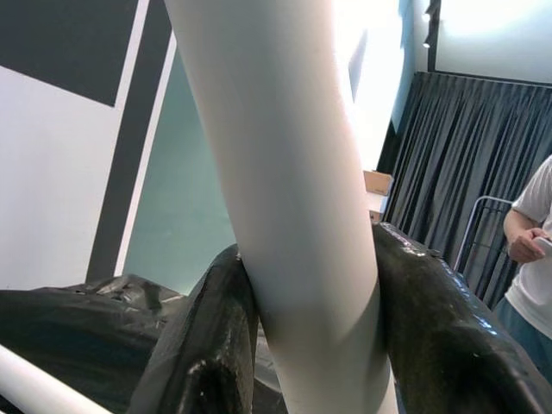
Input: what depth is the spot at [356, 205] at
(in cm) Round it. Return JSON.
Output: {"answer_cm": 7}
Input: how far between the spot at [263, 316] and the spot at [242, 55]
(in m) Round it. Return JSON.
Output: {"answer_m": 0.05}
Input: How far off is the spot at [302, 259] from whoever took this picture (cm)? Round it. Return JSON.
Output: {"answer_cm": 7}
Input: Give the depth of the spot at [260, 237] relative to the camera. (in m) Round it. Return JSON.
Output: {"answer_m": 0.07}
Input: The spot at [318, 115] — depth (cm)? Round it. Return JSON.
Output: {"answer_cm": 6}
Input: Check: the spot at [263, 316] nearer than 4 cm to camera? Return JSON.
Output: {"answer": false}
